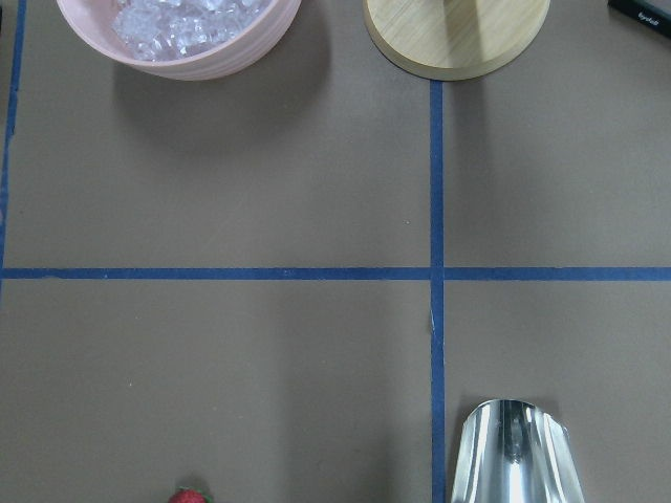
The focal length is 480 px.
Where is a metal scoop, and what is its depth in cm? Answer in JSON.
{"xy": [516, 460], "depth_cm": 34.3}
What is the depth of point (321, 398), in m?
0.388
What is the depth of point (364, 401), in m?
0.382
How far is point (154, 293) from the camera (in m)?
0.421
